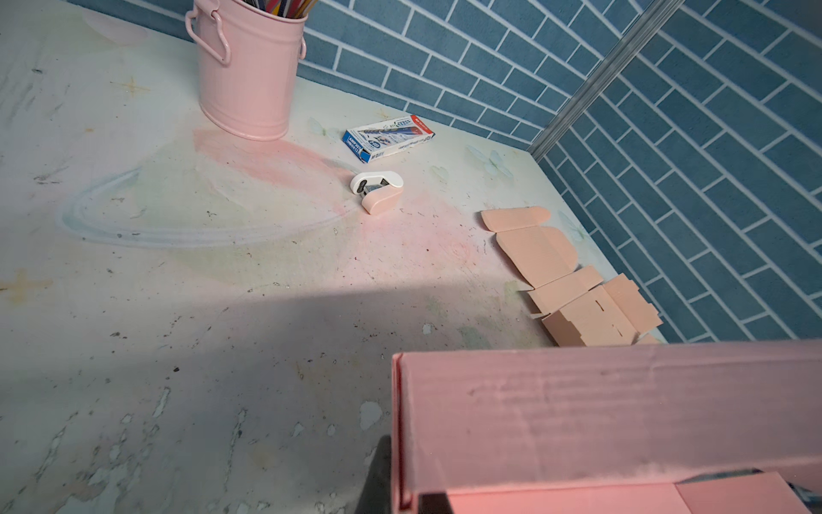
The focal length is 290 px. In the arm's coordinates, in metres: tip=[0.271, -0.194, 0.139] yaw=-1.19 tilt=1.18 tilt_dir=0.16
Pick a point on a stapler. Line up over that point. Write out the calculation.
Stapler: pixel (378, 186)
Spot straight below the gripper: (397, 448)
Error right in the picture ≈ 0.029 m (as if seen from straight overhead; perspective puts the point's pixel left of the landing spot)
Error up in the picture ≈ 0.283 m
Picture right, in the arm's axes = (cos(yaw), sin(yaw)) = (cos(-1.19), sin(-1.19)) = (0.372, -0.928)
Picture up, in the arm's axes = (-sin(yaw), cos(yaw)) = (0.928, 0.372)
Move = error right × picture right + error up × picture up = 0.029 × (0.372, -0.928) + 0.283 × (0.928, 0.372) = (0.273, 0.078) m
Goal = tip + move = (0.271, -0.194) + (0.273, 0.078) = (0.544, -0.116) m
Length of the move = √(0.273² + 0.078²) = 0.284 m
Lined up already (within 0.02 m)? 0.284 ≥ 0.02, so no
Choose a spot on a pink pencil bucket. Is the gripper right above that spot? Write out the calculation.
Pink pencil bucket: pixel (252, 43)
Spot straight below the gripper: (397, 448)
Error right in the picture ≈ -0.125 m
Error up in the picture ≈ 0.300 m
Picture right, in the arm's axes = (cos(yaw), sin(yaw)) = (cos(-1.19), sin(-1.19)) = (0.372, -0.928)
Picture up, in the arm's axes = (-sin(yaw), cos(yaw)) = (0.928, 0.372)
Move = error right × picture right + error up × picture up = -0.125 × (0.372, -0.928) + 0.300 × (0.928, 0.372) = (0.232, 0.228) m
Goal = tip + move = (0.271, -0.194) + (0.232, 0.228) = (0.503, 0.034) m
Length of the move = √(0.232² + 0.228²) = 0.325 m
Lined up (within 0.02 m)? 0.325 ≥ 0.02, so no
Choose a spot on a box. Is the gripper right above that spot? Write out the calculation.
Box: pixel (378, 140)
Spot straight below the gripper: (397, 448)
Error right in the picture ≈ 0.027 m (as if seen from straight overhead; perspective puts the point's pixel left of the landing spot)
Error up in the picture ≈ 0.393 m
Picture right, in the arm's axes = (cos(yaw), sin(yaw)) = (cos(-1.19), sin(-1.19)) = (0.372, -0.928)
Picture up, in the arm's axes = (-sin(yaw), cos(yaw)) = (0.928, 0.372)
Move = error right × picture right + error up × picture up = 0.027 × (0.372, -0.928) + 0.393 × (0.928, 0.372) = (0.375, 0.121) m
Goal = tip + move = (0.271, -0.194) + (0.375, 0.121) = (0.646, -0.073) m
Length of the move = √(0.375² + 0.121²) = 0.394 m
Lined up (within 0.02 m)? 0.394 ≥ 0.02, so no
